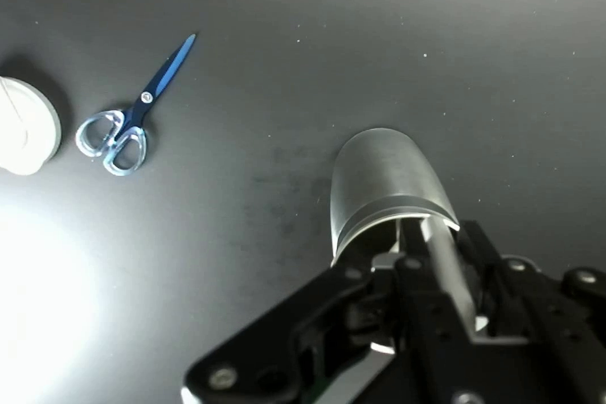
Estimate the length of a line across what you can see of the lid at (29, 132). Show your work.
Physical size ≈ 8.7 cm
Opposite edges: (29, 85), (29, 174)
Size in the image = 174 - 85 = 89 px
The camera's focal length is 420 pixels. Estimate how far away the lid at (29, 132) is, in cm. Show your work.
Distance = focal length * physical size / size in the image = 420 * 8.7 / 89 = 41.1 cm
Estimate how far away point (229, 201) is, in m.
0.444
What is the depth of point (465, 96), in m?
0.416
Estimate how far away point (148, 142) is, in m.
0.421
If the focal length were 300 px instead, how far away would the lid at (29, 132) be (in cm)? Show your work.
Distance = focal length * physical size / size in the image = 300 * 8.7 / 89 = 29.3 cm
